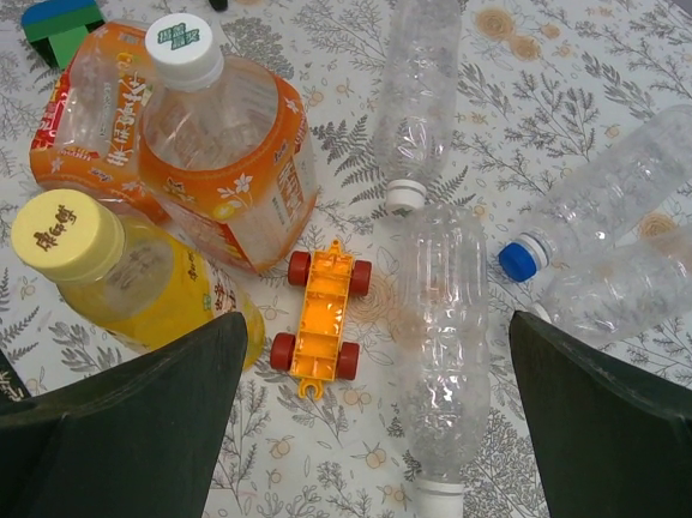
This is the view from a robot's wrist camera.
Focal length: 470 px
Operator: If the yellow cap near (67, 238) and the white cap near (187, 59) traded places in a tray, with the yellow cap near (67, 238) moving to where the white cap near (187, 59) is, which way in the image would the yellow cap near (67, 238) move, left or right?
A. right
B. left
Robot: A.
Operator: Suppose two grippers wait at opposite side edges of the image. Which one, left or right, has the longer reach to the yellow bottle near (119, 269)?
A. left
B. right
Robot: B.
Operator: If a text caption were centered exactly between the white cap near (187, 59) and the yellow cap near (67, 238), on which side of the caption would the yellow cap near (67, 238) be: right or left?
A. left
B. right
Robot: A.
